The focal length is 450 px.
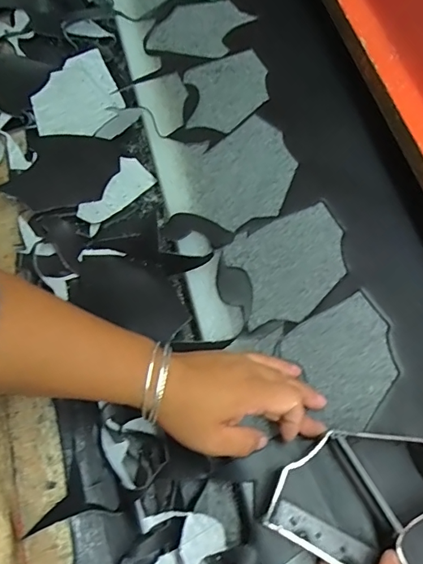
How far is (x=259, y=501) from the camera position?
1.214 ft

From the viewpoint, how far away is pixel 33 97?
511mm

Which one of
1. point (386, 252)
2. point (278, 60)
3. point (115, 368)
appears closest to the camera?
point (115, 368)

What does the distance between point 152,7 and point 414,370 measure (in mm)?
550

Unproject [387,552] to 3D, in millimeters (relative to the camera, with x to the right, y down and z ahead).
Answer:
(126, 195, 326)

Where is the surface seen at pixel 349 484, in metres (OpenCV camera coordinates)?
(0.115, 0.168, 0.377)

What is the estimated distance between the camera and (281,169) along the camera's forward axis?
0.501 m

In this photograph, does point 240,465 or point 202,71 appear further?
point 202,71

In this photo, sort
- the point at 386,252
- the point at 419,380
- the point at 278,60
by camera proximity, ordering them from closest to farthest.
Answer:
the point at 419,380 < the point at 386,252 < the point at 278,60

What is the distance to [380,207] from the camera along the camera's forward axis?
18.57 inches

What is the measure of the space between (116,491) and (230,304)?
194mm

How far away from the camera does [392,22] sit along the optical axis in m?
0.483

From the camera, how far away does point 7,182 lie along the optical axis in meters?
0.476

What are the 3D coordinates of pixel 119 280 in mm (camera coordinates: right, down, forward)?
(-96, -2, 476)

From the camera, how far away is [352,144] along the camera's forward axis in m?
0.491

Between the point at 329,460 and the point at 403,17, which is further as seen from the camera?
the point at 403,17

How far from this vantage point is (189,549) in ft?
1.151

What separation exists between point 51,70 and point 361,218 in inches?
15.50

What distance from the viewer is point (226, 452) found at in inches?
13.86

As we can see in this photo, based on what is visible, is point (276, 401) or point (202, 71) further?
point (202, 71)

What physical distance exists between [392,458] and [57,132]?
0.479m

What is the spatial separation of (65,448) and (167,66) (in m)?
0.444

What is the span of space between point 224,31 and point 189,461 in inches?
20.47
